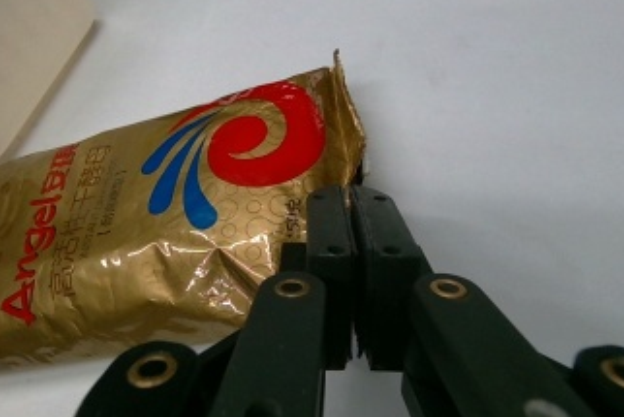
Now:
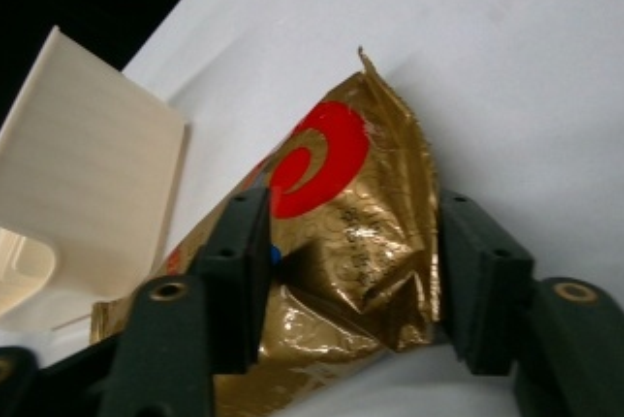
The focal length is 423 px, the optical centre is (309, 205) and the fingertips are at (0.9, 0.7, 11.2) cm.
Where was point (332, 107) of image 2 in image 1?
[297, 92]
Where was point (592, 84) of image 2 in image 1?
[480, 161]
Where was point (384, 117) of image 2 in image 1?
[339, 125]
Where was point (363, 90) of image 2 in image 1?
[326, 87]
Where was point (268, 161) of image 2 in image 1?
[212, 111]
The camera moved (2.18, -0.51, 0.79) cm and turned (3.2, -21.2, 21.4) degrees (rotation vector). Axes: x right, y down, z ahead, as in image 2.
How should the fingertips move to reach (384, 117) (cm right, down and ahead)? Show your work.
Match in image 1: (339, 125)
Lens distortion: small
Corrected for the turn = (339, 125) rotated by (-3.2, 21.2, -21.4) degrees = (472, 107)
Parallax in x = 472 - 384 = 88 px
Pixels from centre = 472 - 309 = 163 px
Depth = (focal length * move right - pixels from centre * move ahead) / parallax = (423 * 2.18 - 163 * 0.79) / 88 = (922.14 - 128.77) / 88 = 793.37 / 88 = 9.0 cm
Right of the camera = (x - centre x) * depth / focal length = (384 - 309) * 9.0 / 423 = 1.6 cm
Down from the camera = (y - centre y) * depth / focal length = (117 - 205) * 9.0 / 423 = -1.9 cm
From the fingertips = (right, down, depth) - fingertips = (1.6, -1.9, 9.0) - (0.9, 0.7, 11.2) = (0.7, -2.6, -2.2) cm
Between the fingers? no
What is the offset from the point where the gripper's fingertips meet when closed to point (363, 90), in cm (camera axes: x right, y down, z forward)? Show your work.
Match in image 1: (326, 87)
Lens distortion: small
Corrected for the turn = (326, 87) rotated by (-3.2, 21.2, -21.4) degrees = (443, 77)
Parallax in x = 443 - 363 = 80 px
Pixels from centre = 443 - 309 = 134 px
Depth = (focal length * move right - pixels from centre * move ahead) / parallax = (423 * 2.18 - 134 * 0.79) / 80 = (922.14 - 105.86) / 80 = 816.28 / 80 = 10.2 cm
Right of the camera = (x - centre x) * depth / focal length = (363 - 309) * 10.2 / 423 = 1.3 cm
Down from the camera = (y - centre y) * depth / focal length = (90 - 205) * 10.2 / 423 = -2.8 cm
From the fingertips = (right, down, depth) - fingertips = (1.3, -2.8, 10.2) - (0.9, 0.7, 11.2) = (0.4, -3.5, -1.0) cm
Between the fingers? no
